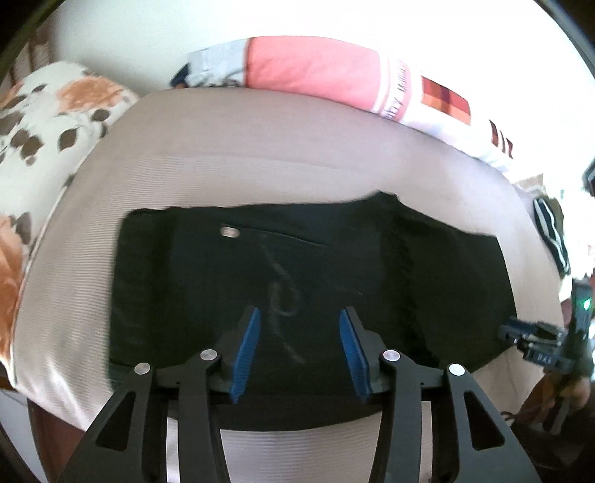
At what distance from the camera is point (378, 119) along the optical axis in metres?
0.437

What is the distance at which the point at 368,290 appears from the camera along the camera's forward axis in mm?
219

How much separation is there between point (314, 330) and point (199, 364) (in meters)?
0.133

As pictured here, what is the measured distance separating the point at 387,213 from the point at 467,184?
323 millimetres

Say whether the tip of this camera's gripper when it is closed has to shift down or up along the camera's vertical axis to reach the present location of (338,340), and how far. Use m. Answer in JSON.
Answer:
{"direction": "down", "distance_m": 0.043}

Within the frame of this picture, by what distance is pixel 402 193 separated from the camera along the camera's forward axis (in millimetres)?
314

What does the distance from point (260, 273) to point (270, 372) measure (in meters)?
0.086

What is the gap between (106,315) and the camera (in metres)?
0.158

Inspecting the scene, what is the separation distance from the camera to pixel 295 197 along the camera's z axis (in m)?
0.267

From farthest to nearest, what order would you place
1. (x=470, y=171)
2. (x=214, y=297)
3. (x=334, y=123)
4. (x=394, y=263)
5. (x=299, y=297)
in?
(x=470, y=171) > (x=334, y=123) > (x=394, y=263) > (x=299, y=297) > (x=214, y=297)

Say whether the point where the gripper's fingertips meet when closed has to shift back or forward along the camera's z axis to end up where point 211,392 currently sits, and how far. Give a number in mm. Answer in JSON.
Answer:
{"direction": "back", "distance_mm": 67}

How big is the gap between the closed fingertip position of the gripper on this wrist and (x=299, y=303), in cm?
7.0

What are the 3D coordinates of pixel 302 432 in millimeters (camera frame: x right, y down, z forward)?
(3, 150, 147)

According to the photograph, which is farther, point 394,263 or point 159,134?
point 159,134

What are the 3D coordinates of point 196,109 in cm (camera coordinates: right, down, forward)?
(-19.0, -26.6, 33.5)

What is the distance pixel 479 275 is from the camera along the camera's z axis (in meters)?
0.267

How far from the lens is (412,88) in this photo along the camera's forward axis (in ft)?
1.189

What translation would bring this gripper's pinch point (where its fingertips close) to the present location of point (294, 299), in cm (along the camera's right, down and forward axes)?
(-0.3, 0.7, 7.0)

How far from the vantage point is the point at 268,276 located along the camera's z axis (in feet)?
0.669

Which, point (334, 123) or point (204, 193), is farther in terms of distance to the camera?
point (334, 123)

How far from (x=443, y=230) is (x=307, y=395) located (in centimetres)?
28.3

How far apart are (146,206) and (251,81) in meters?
0.364

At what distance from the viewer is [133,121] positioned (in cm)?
29.9

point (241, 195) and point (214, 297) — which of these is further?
point (241, 195)

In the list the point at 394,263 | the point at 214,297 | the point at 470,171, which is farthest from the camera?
the point at 470,171

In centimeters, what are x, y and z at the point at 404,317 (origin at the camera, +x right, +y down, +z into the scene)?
(10.7, 6.7, 20.9)

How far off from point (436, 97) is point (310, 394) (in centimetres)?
60.1
